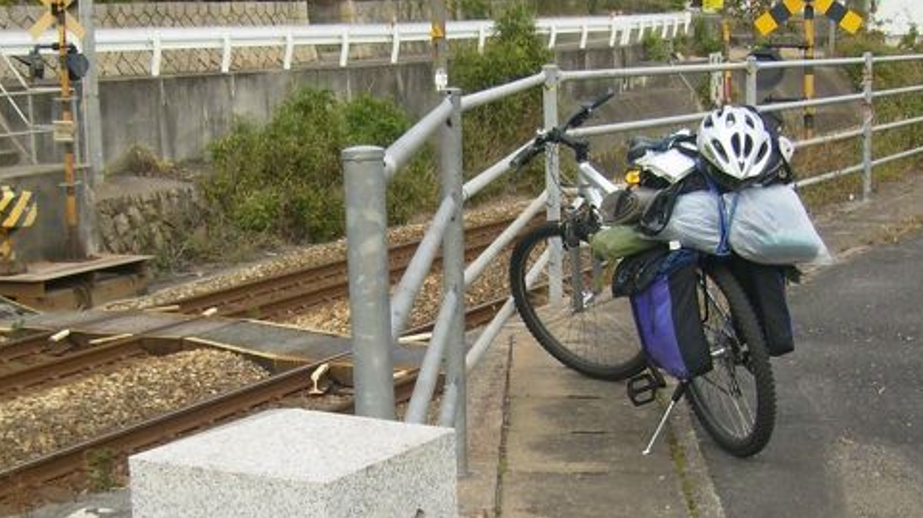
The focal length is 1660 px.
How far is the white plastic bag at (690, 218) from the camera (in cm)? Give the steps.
Endpoints: (662, 233), (727, 232)
Real size: about 22.6 cm
Size in the image = sqrt((727 - 662)^2 + (233 - 232)^2) = 65 px
Depth = focal length * real size / size in the image = 1660 * 22.6 / 65 = 577.2 cm
